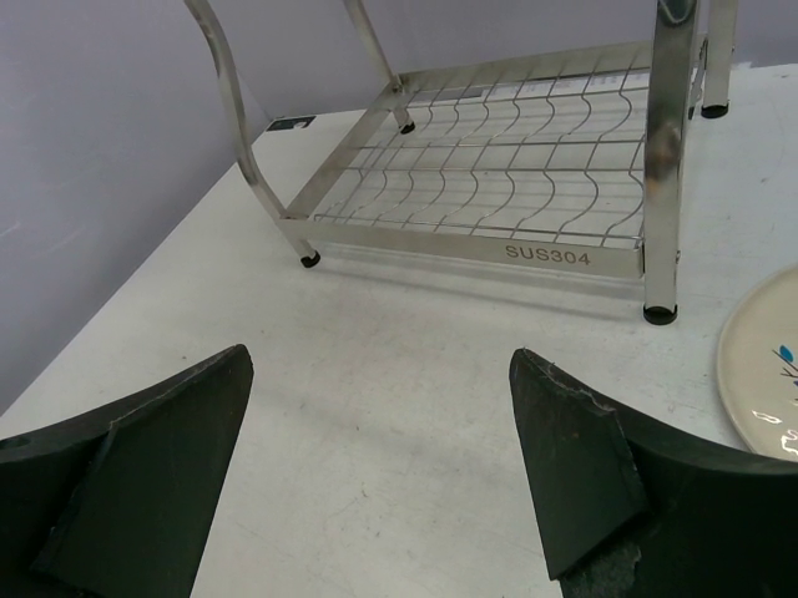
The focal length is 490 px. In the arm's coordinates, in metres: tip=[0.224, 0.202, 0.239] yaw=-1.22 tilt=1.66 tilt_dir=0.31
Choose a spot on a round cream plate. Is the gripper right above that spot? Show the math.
Round cream plate: at (757, 349)
Going straight down, the gripper lands at: (529, 569)
Offset right in the image ≈ 0.173 m
Offset up in the image ≈ 0.111 m
Image right, in the arm's axes = (cos(yaw), sin(yaw)) = (cos(-1.22), sin(-1.22)) = (0.344, -0.939)
Image up, in the arm's axes = (-sin(yaw), cos(yaw)) = (0.939, 0.344)
Move = offset right × image right + offset up × image up = 0.173 × (0.344, -0.939) + 0.111 × (0.939, 0.344) = (0.164, -0.124) m
New position = tip + move = (0.224, 0.202) + (0.164, -0.124) = (0.388, 0.078) m
Distance to move = √(0.164² + (-0.124)²) = 0.206 m
Lined up (within 0.02 m)? 0.206 ≥ 0.02, so no
